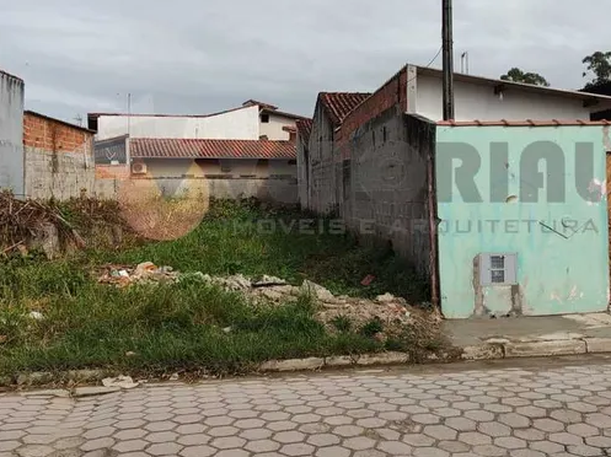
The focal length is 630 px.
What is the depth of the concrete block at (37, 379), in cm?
530.1
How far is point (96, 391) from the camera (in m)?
5.12
